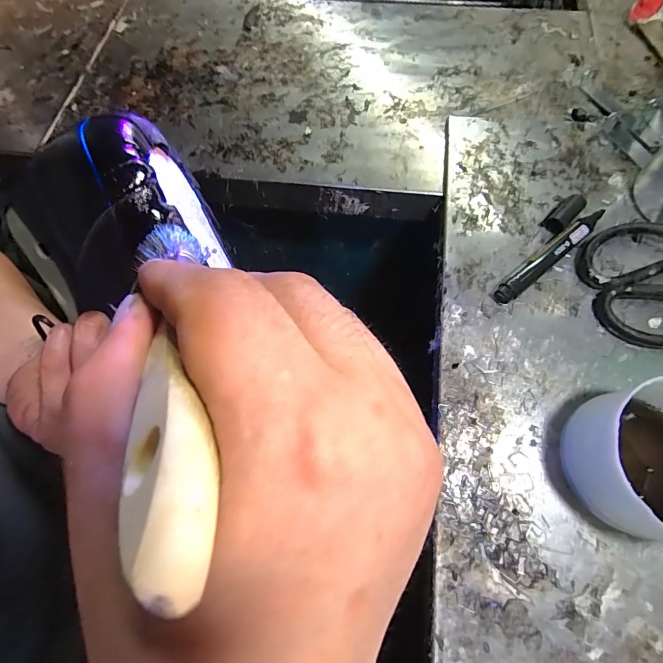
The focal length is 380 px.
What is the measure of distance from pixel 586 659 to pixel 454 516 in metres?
0.104

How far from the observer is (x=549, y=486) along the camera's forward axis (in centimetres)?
26.2

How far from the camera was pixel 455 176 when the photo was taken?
14.12 inches

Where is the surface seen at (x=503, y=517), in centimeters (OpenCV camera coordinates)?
(11.6, 12.6, 25.6)

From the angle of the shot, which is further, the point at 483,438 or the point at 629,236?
the point at 629,236

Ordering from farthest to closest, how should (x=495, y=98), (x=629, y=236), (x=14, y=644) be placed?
(x=495, y=98) → (x=629, y=236) → (x=14, y=644)

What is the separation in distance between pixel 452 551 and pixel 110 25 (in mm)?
691

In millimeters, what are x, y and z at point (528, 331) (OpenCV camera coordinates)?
(156, 1, 300)

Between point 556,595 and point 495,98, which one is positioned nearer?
point 556,595

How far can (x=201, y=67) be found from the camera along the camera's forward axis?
1.444 feet

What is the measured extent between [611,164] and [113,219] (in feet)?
1.383

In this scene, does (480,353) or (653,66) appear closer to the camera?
(480,353)

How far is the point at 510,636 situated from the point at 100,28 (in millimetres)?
749

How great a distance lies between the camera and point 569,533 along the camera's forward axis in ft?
0.822

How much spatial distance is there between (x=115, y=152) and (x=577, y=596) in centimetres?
35.4

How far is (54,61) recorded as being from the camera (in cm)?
44.8

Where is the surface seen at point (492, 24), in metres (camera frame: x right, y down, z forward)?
(0.189, -0.360, 0.444)

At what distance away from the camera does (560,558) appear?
0.805 ft

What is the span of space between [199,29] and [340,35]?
0.179 m

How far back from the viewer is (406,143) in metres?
0.384

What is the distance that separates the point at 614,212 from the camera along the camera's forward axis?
34.2cm

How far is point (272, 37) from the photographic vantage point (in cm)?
45.3

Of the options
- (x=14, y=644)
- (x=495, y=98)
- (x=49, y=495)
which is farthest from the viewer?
(x=495, y=98)
